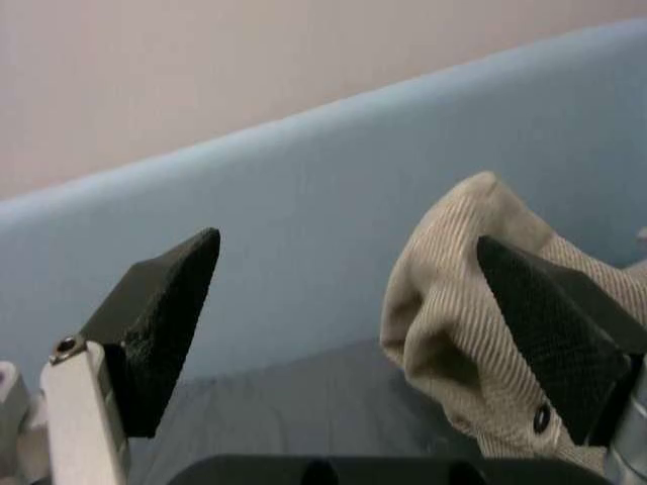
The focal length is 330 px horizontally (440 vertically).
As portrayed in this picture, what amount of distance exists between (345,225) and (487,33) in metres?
0.516

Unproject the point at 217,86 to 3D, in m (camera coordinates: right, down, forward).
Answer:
(-0.234, -0.273, 0.746)

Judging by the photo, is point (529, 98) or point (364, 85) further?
point (364, 85)

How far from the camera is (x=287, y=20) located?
724 mm

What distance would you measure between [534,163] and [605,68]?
0.524ft

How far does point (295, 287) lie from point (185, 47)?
0.476m

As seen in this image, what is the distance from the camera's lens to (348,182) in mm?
568

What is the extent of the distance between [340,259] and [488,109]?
31.9 centimetres

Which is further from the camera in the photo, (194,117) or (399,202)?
(194,117)

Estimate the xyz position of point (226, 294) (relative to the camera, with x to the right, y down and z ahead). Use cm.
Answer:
(-17.9, 7.1, 62.8)

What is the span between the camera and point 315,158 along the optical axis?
568 millimetres

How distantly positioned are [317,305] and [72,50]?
2.216 feet

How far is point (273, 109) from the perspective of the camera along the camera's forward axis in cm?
76.4

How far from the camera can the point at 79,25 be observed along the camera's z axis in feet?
2.271

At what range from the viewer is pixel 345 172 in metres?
0.564

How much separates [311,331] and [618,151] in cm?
61.0

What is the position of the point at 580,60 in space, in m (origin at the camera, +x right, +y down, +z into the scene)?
(0.451, -0.240, 0.559)

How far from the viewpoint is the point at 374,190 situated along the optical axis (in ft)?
1.870

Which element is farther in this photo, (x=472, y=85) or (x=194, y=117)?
(x=194, y=117)

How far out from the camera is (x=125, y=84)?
723 millimetres

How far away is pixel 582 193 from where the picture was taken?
1.993 feet
